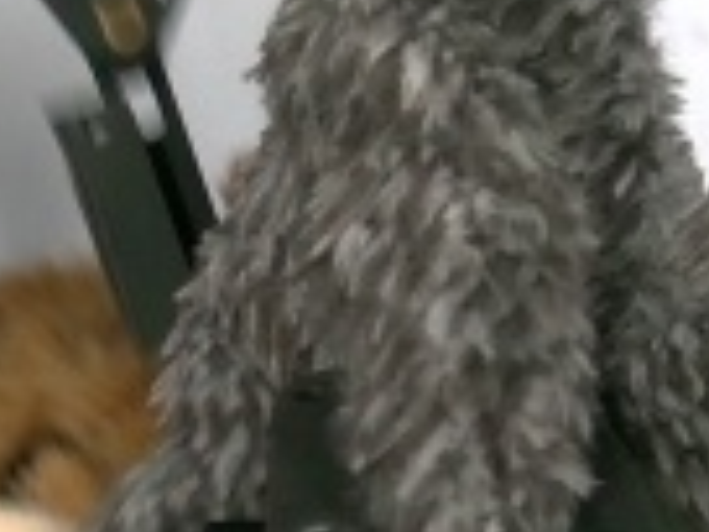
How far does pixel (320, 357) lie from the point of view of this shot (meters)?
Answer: 0.091 meters
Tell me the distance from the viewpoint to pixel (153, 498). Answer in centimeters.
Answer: 9.3 centimeters
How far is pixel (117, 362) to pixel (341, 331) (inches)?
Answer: 1.9 inches
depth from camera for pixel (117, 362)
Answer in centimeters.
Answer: 12.8 centimeters
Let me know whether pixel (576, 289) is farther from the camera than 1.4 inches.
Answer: Yes
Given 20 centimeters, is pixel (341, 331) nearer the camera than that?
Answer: Yes
